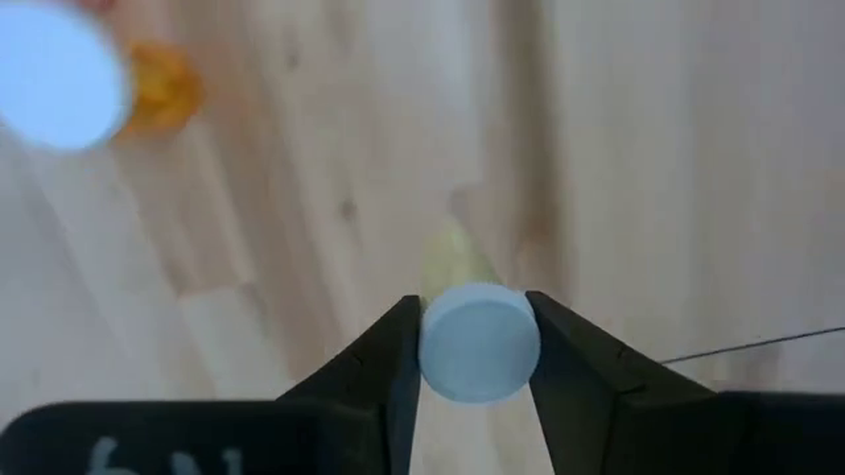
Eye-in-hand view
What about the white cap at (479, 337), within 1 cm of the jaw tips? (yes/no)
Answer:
no
